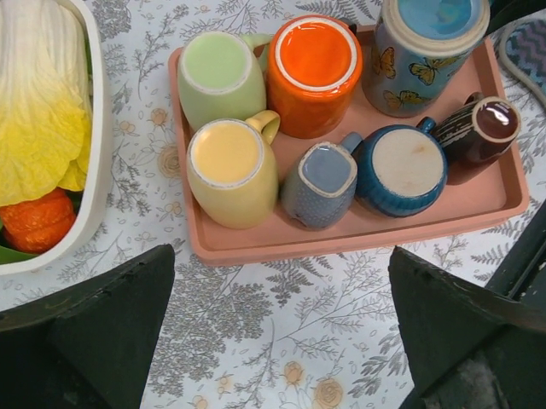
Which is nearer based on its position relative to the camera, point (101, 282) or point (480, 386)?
point (480, 386)

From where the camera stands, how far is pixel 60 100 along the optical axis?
13.01 inches

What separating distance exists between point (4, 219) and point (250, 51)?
246 mm

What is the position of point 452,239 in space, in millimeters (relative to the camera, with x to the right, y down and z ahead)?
(190, 37, 380)

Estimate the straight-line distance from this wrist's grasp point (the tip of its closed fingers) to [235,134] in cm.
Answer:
15.0

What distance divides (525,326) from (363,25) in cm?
39.1

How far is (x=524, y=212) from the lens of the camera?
1.263 feet

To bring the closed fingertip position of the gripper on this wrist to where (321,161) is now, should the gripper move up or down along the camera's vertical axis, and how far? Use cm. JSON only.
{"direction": "up", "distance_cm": 5.4}

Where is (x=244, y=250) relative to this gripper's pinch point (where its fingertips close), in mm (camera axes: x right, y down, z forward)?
(-29, 23, 193)

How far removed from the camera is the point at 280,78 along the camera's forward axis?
1.012ft

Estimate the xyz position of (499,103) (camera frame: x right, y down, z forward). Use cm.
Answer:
(19.0, -8.5, 30.0)

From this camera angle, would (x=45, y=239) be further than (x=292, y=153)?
No

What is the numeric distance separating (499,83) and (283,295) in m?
0.316

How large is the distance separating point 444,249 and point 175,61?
0.342 m

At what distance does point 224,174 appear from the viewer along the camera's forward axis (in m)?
0.271

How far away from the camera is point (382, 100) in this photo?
0.369 meters

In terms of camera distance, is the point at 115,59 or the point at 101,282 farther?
the point at 115,59

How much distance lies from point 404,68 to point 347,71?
49 millimetres

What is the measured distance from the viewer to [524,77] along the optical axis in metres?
0.405

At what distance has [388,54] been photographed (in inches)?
12.15

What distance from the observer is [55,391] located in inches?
2.93

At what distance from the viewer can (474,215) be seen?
0.364 m

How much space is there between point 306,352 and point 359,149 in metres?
0.203

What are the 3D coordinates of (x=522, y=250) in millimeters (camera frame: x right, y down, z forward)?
(266, 49, 378)

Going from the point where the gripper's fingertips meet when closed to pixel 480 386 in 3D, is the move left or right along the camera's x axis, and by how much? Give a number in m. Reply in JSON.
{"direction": "right", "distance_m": 0.042}

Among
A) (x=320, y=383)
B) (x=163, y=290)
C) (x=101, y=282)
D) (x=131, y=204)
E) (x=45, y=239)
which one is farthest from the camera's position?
(x=131, y=204)

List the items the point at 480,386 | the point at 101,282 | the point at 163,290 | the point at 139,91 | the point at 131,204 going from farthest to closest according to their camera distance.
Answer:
the point at 139,91 → the point at 131,204 → the point at 163,290 → the point at 101,282 → the point at 480,386
